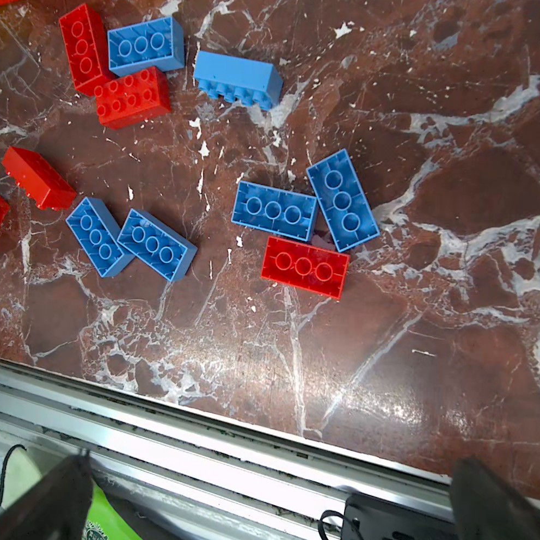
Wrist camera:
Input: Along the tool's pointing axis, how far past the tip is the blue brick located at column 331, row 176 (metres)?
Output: The along-axis distance from the fingertips to the blue brick located at column 331, row 176 works out to 0.212 metres.
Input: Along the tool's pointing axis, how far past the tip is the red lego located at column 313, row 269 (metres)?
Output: The along-axis distance from the fingertips to the red lego located at column 313, row 269 works out to 0.189 metres.
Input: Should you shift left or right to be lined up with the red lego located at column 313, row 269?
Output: Measured against the claw, the red lego located at column 313, row 269 lies right.
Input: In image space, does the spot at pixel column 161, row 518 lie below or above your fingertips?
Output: In the picture, the spot at pixel column 161, row 518 is below the fingertips.
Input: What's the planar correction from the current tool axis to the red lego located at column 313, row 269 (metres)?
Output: To center the red lego located at column 313, row 269 on the tool axis, the gripper moves 0.040 metres right and 0.043 metres down.
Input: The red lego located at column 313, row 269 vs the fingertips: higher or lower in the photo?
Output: In the photo, the red lego located at column 313, row 269 appears higher than the fingertips.
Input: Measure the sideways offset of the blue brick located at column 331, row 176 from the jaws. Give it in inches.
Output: The lateral offset of the blue brick located at column 331, row 176 from the gripper fingertips is 2.1 inches right.
